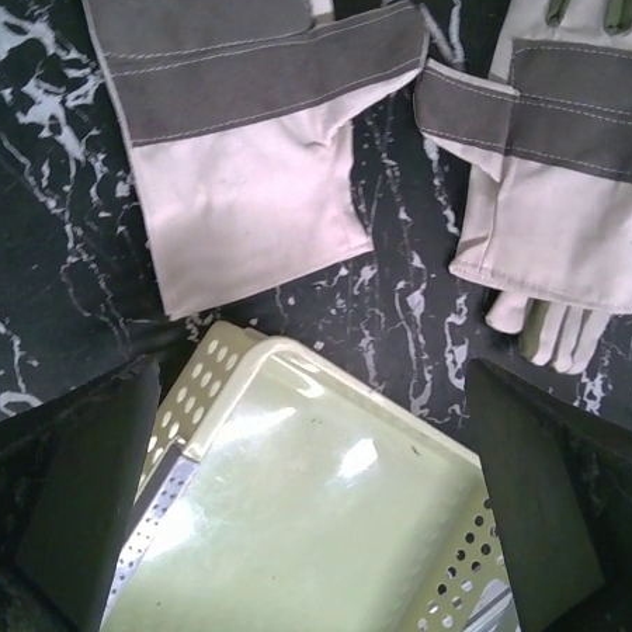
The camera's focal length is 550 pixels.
With 40 cm more along my pointing direction, would I still be short of the grey strip located at (214, 7)? Write 1 for yes and 0 for no. -> 0
Robot, how far are your fingertips from the basket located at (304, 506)? Answer in a sentence. -> Measured from the fingertips, the basket is 24.4 cm away.
Fingertips to the glove located at (238, 104): how far? Reply in plain English. -> Straight-line range from the fingertips to the glove located at (238, 104): 18.2 cm.
How far to the left or right of where the gripper is pointing is the grey strip located at (214, 7)? Answer in a sentence. -> The side-to-side move that centers the gripper on the grey strip located at (214, 7) is 5.0 cm left.
